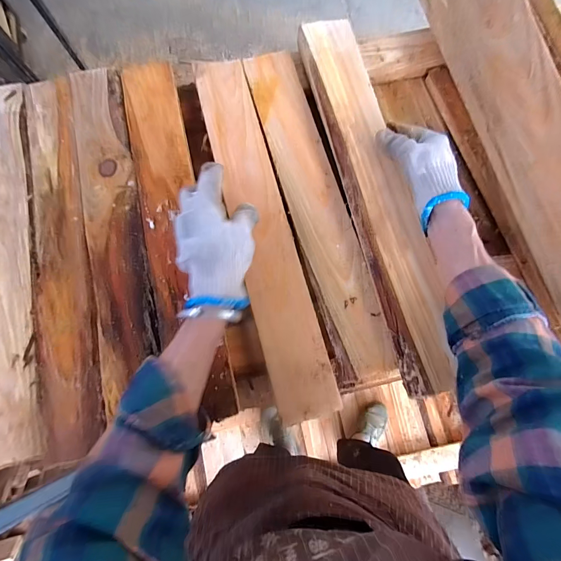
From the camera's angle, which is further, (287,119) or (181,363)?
(287,119)

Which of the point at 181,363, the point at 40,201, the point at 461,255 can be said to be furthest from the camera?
the point at 40,201

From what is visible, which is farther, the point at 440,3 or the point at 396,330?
the point at 440,3

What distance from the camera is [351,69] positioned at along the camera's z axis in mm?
433

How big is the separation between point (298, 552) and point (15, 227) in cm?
47.9

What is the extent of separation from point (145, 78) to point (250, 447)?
111.6cm

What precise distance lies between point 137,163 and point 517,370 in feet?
1.58

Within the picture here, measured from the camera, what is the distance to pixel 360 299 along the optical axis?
1.246 feet

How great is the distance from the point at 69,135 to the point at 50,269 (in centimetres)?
18.9

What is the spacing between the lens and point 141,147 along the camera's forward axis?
1.410ft

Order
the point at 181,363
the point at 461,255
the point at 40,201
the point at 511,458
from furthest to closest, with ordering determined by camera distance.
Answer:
the point at 40,201 → the point at 461,255 → the point at 181,363 → the point at 511,458

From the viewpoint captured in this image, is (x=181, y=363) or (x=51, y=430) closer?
(x=181, y=363)

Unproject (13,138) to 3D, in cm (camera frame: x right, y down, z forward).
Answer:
(-36.4, -19.4, 43.3)

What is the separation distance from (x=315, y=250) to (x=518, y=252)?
0.848 feet

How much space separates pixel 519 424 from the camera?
0.805 ft

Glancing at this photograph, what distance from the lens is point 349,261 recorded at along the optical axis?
0.39 m

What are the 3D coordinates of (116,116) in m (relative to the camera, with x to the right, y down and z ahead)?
(-0.229, -0.228, 0.442)

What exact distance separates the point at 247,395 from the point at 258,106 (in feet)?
1.28

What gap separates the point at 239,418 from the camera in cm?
115.1

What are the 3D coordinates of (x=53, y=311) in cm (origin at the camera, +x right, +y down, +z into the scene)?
(-26.9, 3.7, 37.8)

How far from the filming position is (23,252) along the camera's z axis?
1.293ft

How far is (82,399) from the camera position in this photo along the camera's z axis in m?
0.35

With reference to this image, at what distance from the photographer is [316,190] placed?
41.4cm
